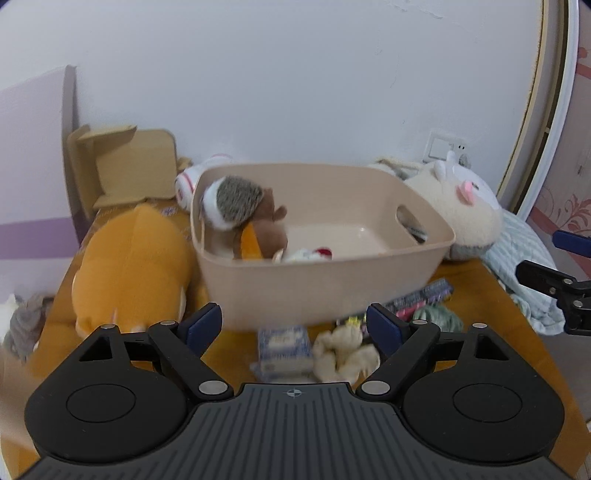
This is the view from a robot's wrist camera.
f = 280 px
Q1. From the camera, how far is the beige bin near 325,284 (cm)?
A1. 26.2

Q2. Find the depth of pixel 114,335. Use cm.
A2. 8.0

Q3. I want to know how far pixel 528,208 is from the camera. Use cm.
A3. 68.0

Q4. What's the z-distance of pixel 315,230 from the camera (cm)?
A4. 47.2

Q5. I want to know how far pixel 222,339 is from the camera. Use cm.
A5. 29.5

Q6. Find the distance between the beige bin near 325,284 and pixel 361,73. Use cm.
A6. 47.5

